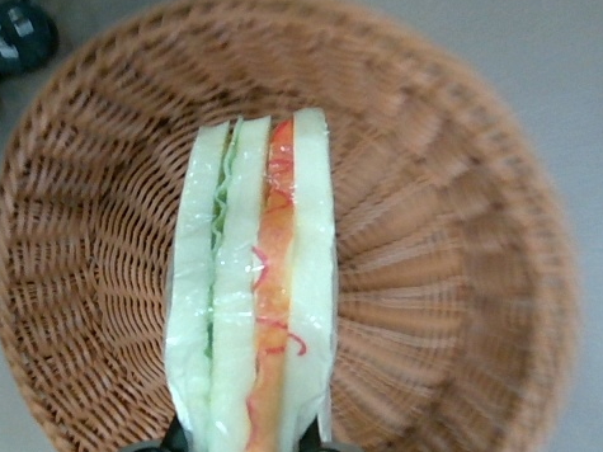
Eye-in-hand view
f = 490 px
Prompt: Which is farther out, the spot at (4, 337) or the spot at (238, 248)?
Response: From the camera's viewpoint, the farther of the spot at (4, 337) and the spot at (238, 248) is the spot at (4, 337).

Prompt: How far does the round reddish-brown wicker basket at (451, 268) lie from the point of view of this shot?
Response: The round reddish-brown wicker basket at (451, 268) lies at roughly 9.8 inches from the camera.

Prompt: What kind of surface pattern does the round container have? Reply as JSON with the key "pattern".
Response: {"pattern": "woven"}

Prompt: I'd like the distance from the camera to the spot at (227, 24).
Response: Relative to the camera, the spot at (227, 24) sits at a depth of 8.5 inches.

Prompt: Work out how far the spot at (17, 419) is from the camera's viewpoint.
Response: In camera coordinates, the spot at (17, 419) has a depth of 13.8 inches.

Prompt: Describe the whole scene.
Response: A gripper at the bottom edge holds a layered sandwich, with pale bread and green and orange-red fillings, over a round brown wicker basket. The basket sits on a plain grey surface, and a dark object is partly visible in the top left corner.

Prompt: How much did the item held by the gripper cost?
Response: Can't tell from the photo.

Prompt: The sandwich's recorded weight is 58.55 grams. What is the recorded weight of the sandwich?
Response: The sandwich's recorded weight is 58.55 grams.

